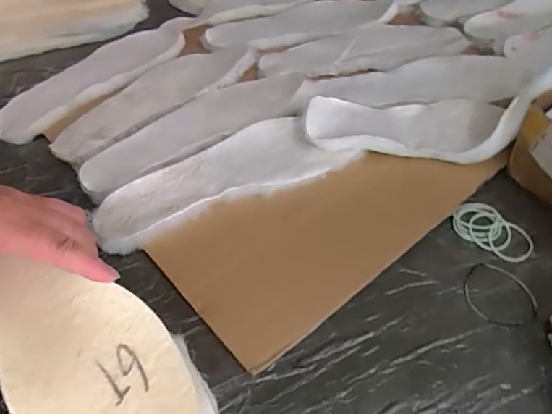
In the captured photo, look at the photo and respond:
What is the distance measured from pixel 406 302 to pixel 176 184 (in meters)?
0.249

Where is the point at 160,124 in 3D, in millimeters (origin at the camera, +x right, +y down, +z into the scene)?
(-136, -97, 538)

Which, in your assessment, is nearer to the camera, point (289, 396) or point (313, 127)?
point (289, 396)

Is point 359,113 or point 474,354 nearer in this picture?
point 474,354

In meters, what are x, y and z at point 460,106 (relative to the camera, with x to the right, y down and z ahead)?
(0.213, -0.116, 0.518)

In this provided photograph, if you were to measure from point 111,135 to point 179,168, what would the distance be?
111 millimetres

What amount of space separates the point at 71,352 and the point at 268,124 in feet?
1.025

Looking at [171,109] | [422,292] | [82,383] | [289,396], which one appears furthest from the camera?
[171,109]

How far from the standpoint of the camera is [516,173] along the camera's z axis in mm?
474

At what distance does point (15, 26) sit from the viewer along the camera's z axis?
2.323ft

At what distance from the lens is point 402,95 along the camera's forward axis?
0.533 meters

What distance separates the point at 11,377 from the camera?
26.4cm

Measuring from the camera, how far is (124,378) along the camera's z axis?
28.8 cm

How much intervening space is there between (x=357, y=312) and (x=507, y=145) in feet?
0.780

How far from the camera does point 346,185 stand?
48.2 centimetres

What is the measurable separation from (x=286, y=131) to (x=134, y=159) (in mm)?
167

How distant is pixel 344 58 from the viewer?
60.5cm

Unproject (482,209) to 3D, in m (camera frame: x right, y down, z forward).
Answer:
(0.207, 0.002, 0.451)

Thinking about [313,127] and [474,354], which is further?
[313,127]

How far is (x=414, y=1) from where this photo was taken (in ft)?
2.345

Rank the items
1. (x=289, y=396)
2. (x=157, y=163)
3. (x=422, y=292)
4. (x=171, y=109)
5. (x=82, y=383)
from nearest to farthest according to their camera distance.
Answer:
(x=82, y=383), (x=289, y=396), (x=422, y=292), (x=157, y=163), (x=171, y=109)

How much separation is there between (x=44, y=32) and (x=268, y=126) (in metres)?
0.455

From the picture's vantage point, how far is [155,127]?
53.4cm
